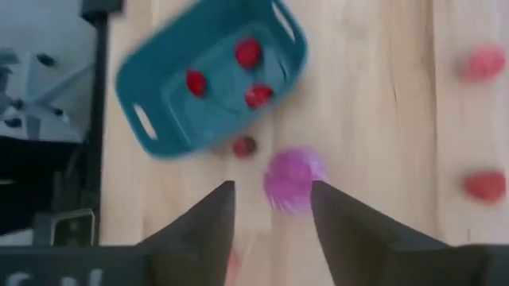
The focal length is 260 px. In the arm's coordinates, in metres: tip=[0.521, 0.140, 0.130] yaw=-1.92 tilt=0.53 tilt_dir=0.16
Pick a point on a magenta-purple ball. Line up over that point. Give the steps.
Magenta-purple ball: at (294, 175)
Spot straight below the gripper: (300, 180)
Gap right in the picture ≈ -0.004 m
Gap up in the picture ≈ 0.004 m
Picture right, in the arm's axes = (cos(yaw), sin(yaw)) = (cos(-1.92), sin(-1.92)) = (-0.342, -0.940)
Picture up, in the arm's axes = (-sin(yaw), cos(yaw)) = (0.940, -0.342)
Move = gap right × picture right + gap up × picture up = -0.004 × (-0.342, -0.940) + 0.004 × (0.940, -0.342) = (0.005, 0.002) m
New position = tip + move = (0.521, 0.140) + (0.005, 0.002) = (0.526, 0.142) m
Distance to move = √(0.005² + 0.002²) = 0.005 m
Lined up to begin with (within 0.02 m)? 0.005 < 0.02, so yes
